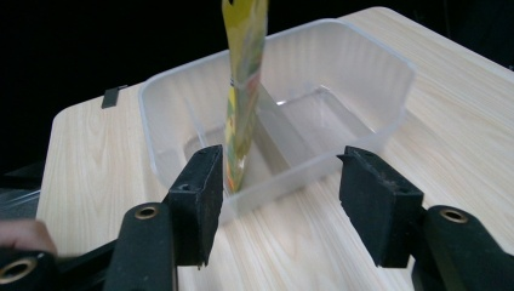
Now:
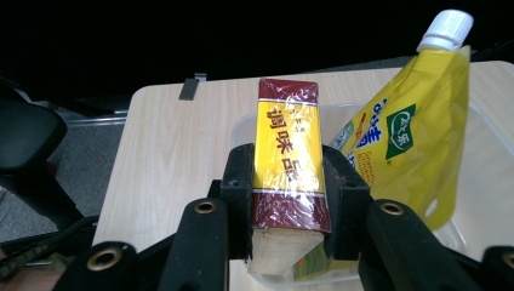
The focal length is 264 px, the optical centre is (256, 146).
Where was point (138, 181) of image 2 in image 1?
[71, 186]
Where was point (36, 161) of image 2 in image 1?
out of view
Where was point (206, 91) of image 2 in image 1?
[128, 94]
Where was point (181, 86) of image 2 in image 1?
[102, 98]
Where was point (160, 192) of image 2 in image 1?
[96, 188]
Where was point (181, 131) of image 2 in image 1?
[108, 133]
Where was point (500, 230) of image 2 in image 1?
[392, 109]
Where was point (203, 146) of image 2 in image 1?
[132, 138]
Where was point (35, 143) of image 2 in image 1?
out of view
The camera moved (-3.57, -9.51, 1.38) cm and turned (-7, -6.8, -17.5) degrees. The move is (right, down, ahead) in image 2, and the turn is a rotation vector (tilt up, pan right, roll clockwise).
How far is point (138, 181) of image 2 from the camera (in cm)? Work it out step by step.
Same point in image 1: (71, 186)
Lens distortion: small
Without the rotation = (71, 186) rotated by (7, 6.8, 17.5) degrees = (115, 103)
Parallax in y = 103 - 181 = -78 px
Pixels from centre = 103 - 146 = -43 px
Depth = (focal length * move down - pixels from centre * move ahead) / parallax = (264 * (-9.51) - (-43) * 1.38) / (-78) = (-2510.64 - (-59.34)) / (-78) = -2451.3 / (-78) = 31.4 cm
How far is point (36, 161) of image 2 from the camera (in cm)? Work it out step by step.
Same point in image 1: out of view, so can't triangulate
Estimated depth ~ 28.3 cm
